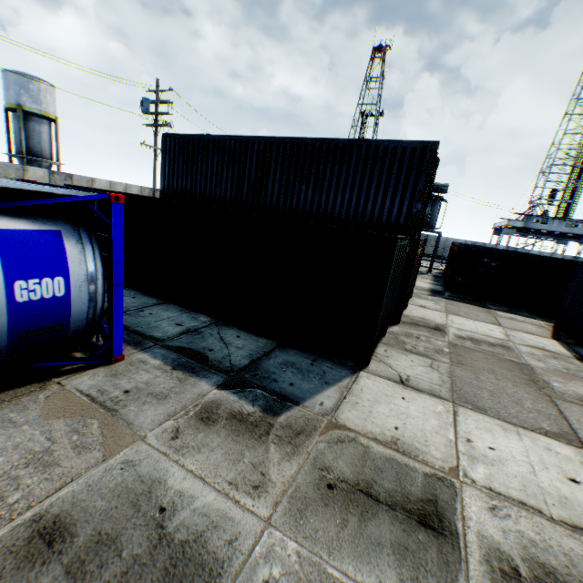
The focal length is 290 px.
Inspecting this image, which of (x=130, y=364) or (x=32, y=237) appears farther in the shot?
(x=130, y=364)

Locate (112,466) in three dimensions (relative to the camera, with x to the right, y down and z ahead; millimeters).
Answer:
(-2083, 2041, 3393)

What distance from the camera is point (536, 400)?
6.42 m

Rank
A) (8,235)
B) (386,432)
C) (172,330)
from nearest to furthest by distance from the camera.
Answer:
(8,235) → (386,432) → (172,330)

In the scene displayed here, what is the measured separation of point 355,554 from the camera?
113 inches

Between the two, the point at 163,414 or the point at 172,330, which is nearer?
the point at 163,414

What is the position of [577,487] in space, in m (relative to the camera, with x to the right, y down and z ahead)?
(4.07, 2.79, 4.14)

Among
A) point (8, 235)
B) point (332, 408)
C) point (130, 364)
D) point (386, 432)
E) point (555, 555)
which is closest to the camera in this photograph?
point (555, 555)

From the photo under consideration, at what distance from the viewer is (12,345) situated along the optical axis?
407 centimetres

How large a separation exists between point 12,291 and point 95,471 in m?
2.55

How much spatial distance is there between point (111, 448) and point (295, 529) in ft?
7.93

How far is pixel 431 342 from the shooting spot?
29.5ft

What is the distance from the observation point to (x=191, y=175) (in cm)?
1366

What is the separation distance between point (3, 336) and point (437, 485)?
6.09 m

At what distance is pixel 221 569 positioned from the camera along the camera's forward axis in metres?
2.59

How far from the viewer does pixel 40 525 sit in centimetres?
272

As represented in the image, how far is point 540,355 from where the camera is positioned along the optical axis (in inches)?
365

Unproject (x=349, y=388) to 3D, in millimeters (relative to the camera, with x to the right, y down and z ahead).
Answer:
(1143, 1918, 5762)

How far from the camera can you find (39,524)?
2.72 meters

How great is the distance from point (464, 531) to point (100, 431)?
458 cm

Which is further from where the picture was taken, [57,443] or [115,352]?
[115,352]

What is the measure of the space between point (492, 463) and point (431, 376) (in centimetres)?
249

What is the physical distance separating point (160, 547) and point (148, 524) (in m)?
0.27
